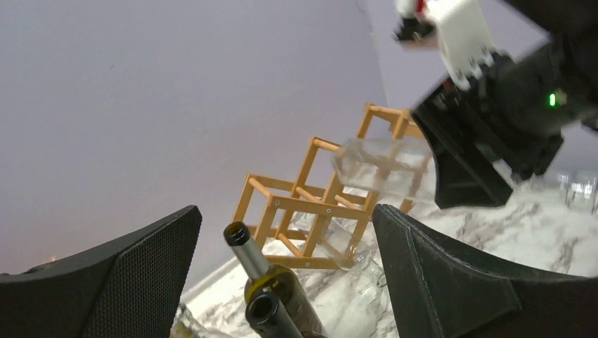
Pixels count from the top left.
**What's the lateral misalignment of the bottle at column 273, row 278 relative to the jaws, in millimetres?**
Probably 27 mm to the left.

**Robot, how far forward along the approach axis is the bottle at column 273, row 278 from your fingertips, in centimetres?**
Close to 5.9 cm.

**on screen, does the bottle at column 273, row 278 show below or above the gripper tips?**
In the image, the bottle at column 273, row 278 is below the gripper tips.

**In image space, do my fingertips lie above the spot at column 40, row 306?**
Yes.

